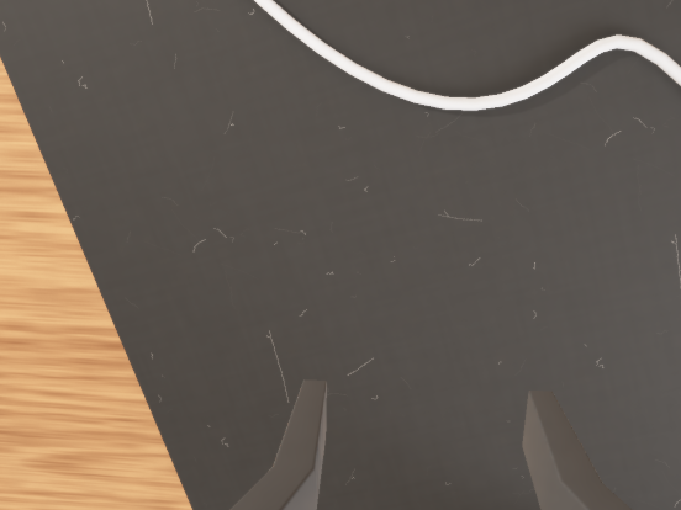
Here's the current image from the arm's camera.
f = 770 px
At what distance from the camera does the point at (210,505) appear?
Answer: About 473 mm
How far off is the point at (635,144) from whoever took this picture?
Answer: About 373 mm
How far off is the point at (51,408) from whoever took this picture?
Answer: About 459 mm
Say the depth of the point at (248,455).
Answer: About 457 mm
